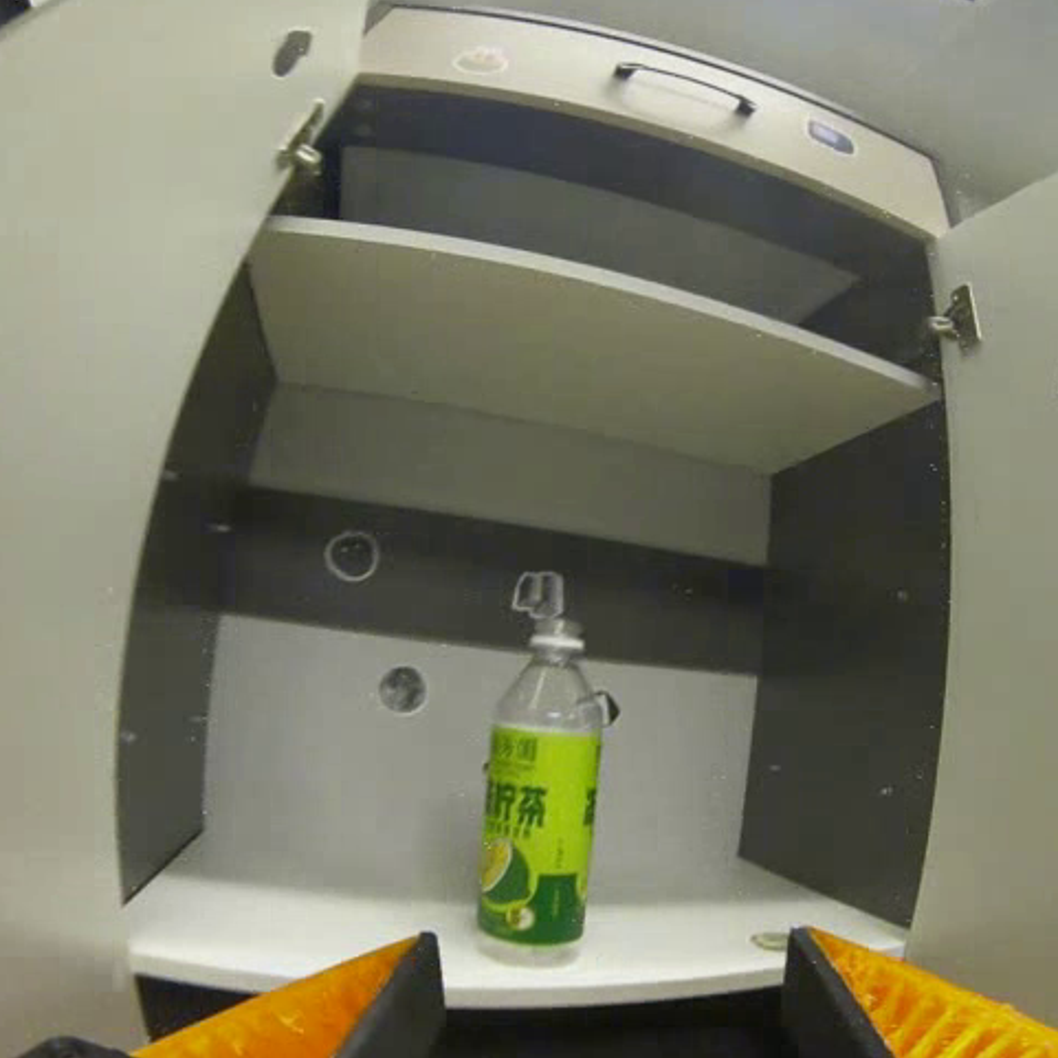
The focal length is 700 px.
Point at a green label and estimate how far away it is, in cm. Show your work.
Pixel: (539, 832)
Opposite edges: (482, 833), (589, 840)
Span in the image = sqrt((589 - 482)^2 + (840 - 833)^2) = 107 px
Actual span: about 5.6 cm
Distance = focal length * actual span / span in the image = 700 * 5.6 / 107 = 36.6 cm
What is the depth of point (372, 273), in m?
0.36
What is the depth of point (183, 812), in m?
0.42
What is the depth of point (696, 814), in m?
0.64
